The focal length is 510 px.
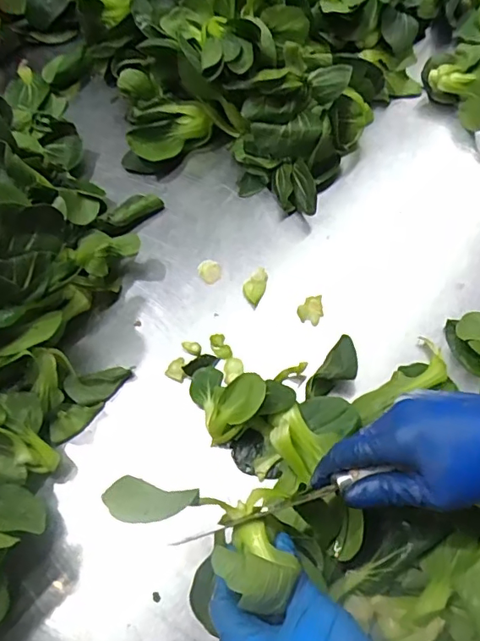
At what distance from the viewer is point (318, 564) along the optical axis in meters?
0.333

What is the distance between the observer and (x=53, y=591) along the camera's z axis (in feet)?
1.246

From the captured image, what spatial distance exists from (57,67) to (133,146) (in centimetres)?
16.5

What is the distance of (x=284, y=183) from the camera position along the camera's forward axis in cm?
49.8

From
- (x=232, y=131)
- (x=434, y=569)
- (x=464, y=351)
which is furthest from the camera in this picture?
(x=232, y=131)

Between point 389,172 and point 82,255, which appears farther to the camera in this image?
point 389,172

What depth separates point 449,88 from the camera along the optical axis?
1.777 ft

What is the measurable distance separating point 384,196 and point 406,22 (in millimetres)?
183

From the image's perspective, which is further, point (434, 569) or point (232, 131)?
point (232, 131)

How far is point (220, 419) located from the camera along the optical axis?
0.402m

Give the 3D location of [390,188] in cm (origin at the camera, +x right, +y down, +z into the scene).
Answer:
(15.3, -13.5, 52.2)

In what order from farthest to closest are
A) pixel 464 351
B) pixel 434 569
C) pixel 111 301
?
pixel 111 301 → pixel 464 351 → pixel 434 569

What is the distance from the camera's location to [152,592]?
1.237 feet

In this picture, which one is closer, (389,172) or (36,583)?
(36,583)

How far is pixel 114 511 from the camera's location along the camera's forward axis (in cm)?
27.0

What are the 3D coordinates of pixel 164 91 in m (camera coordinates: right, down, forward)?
(-0.079, -0.238, 0.534)

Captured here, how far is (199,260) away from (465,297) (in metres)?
0.247

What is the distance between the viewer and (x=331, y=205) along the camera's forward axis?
513 millimetres

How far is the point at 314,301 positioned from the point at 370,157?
7.27 inches

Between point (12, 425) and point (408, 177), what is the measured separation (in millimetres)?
437

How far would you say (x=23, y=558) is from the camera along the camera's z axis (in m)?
0.387

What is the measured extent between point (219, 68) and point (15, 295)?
26.2 cm

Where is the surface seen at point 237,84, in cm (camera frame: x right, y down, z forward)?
(-0.2, -21.5, 46.7)
